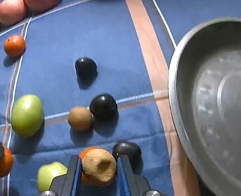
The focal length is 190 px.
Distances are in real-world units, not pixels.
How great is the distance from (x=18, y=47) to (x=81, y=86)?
146mm

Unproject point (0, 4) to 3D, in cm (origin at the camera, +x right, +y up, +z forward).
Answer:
(-24.9, 21.2, 29.8)

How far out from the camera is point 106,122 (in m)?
0.197

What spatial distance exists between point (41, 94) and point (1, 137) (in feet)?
0.275

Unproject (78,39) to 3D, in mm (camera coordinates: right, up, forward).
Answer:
(-61, 89, 264)

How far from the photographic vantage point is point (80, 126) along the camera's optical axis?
188 mm

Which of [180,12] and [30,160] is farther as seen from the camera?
[180,12]

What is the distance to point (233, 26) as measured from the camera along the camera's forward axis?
0.202 metres

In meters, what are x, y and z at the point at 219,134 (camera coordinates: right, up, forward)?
(0.105, -0.036, 0.173)

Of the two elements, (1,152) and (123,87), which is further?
(123,87)

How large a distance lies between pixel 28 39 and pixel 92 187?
27.3cm

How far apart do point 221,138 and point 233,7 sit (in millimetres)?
240

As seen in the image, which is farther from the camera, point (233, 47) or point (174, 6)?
point (174, 6)

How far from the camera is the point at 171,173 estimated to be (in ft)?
0.535

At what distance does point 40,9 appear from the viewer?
320 millimetres

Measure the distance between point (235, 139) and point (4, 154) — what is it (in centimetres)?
23.7

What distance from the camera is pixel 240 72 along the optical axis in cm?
20.0

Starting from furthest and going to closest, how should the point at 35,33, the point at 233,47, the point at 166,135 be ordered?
the point at 35,33 → the point at 233,47 → the point at 166,135

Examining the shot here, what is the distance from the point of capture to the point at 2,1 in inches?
11.78

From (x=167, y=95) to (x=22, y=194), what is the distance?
0.202 metres

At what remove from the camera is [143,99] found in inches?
7.98

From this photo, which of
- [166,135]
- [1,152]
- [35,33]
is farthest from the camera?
[35,33]

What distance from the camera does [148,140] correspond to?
0.181m
